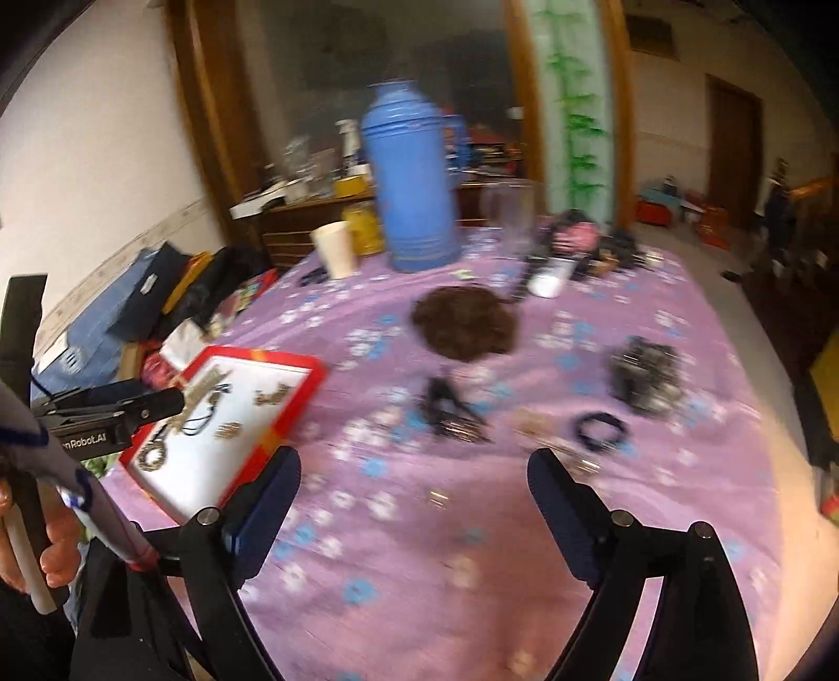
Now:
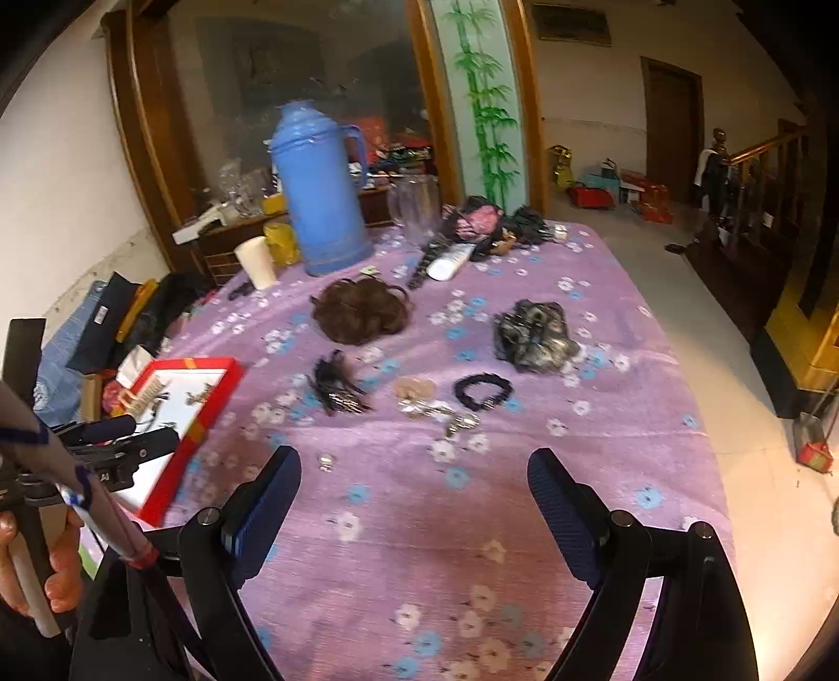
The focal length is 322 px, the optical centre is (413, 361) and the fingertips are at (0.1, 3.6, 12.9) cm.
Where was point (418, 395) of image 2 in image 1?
[538, 430]
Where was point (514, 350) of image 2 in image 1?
[631, 390]
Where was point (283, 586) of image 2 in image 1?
[383, 632]
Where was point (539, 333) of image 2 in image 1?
[653, 376]
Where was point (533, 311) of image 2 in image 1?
[651, 353]
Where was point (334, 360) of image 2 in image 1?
[445, 378]
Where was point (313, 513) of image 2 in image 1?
[423, 554]
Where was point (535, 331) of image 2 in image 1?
[651, 373]
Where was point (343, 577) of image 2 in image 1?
[458, 625]
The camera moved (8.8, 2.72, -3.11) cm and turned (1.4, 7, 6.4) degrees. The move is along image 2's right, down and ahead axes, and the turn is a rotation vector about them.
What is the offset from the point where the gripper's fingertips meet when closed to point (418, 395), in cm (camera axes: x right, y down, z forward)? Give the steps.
In image 1: (538, 430)
Lens distortion: too large to triangulate
Depth ~ 33.0 cm
Right of the camera = (x - centre x) * depth / focal length = (418 - 413) * 33.0 / 322 = 0.5 cm
Down from the camera = (y - centre y) * depth / focal length = (395 - 361) * 33.0 / 322 = 3.5 cm
From the fingertips = (right, down, depth) - fingertips = (0.5, 3.5, 33.0) - (0.1, 3.6, 12.9) = (0.4, -0.1, 20.1) cm
Between the fingers? no
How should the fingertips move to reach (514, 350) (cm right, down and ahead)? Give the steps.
In image 1: (631, 390)
Lens distortion: too large to triangulate
Depth ~ 32.9 cm
Right of the camera ~ 10.6 cm
Down from the camera ~ -1.2 cm
From the fingertips = (right, down, depth) - fingertips = (10.6, -1.2, 32.9) - (0.1, 3.6, 12.9) = (10.5, -4.8, 20.0) cm
Between the fingers? no
